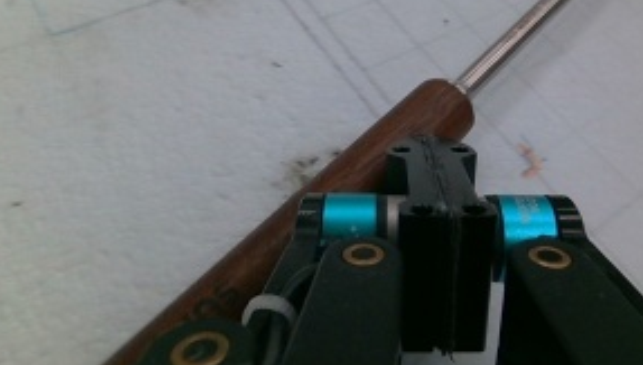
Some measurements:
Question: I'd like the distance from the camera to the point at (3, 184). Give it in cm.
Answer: I'd estimate 11.8 cm.

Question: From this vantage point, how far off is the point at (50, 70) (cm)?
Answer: It's roughly 13.5 cm from the lens.

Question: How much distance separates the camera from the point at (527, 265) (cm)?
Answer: Close to 6.4 cm.

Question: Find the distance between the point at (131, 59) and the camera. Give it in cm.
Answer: Close to 13.8 cm.

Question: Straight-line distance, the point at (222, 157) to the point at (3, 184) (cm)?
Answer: About 4.8 cm apart.

